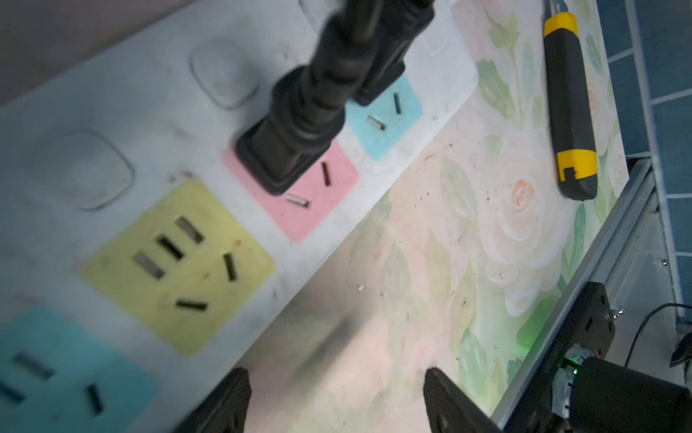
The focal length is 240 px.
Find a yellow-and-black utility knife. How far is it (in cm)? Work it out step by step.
Position in the image: (568, 105)
Edges: (548, 102), (588, 97)
Apparent size = √((588 - 548)² + (102 - 97)²) = 40 px
Actual size ≈ 3.1 cm
Depth = focal length · actual size / apparent size = 240 · 3.1 / 40 = 18.6 cm
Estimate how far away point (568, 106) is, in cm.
19.2
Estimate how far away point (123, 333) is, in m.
0.065
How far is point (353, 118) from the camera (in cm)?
9.2
